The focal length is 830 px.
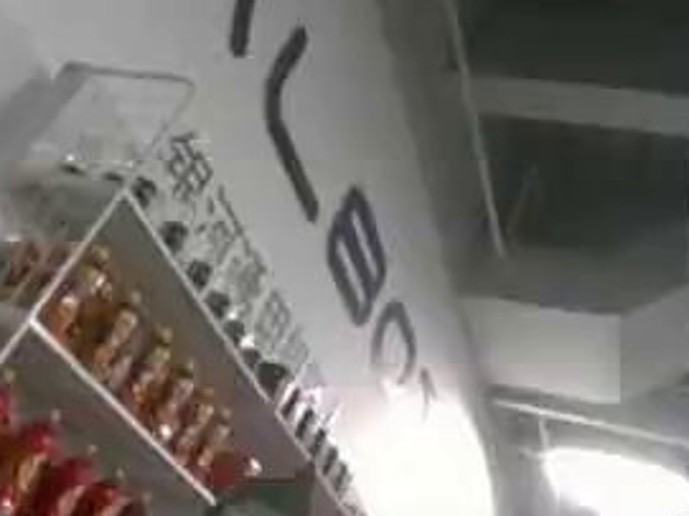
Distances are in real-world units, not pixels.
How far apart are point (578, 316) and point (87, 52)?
123.51 inches

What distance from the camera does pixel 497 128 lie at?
4.46 meters

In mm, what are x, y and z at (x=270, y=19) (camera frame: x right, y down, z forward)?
(-216, -741, 2650)

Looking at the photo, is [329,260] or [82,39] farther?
[329,260]

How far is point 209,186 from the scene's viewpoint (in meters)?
2.54

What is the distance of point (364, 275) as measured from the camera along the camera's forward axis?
3617mm

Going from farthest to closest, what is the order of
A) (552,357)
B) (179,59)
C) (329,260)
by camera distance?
(552,357) → (329,260) → (179,59)

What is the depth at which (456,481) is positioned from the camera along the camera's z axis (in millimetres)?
5495

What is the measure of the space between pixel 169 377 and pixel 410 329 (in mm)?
2275

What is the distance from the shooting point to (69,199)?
5.883ft

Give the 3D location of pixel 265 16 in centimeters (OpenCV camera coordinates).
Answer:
(-22.9, -73.9, 262.0)

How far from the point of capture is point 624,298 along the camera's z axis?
4.36m

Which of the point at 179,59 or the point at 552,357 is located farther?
the point at 552,357

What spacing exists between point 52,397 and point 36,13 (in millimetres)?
820

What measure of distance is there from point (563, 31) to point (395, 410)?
2050 mm

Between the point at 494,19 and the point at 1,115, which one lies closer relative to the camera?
the point at 1,115

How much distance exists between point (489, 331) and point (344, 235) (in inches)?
75.32

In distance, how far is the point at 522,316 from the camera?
4.67 metres

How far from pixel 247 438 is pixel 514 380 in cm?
314.6

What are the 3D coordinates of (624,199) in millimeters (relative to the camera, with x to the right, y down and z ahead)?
(1669, -348, 4766)

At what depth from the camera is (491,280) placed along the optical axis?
4.68 m

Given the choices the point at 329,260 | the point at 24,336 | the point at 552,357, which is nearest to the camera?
the point at 24,336

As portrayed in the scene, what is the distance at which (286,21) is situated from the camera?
2.72 meters
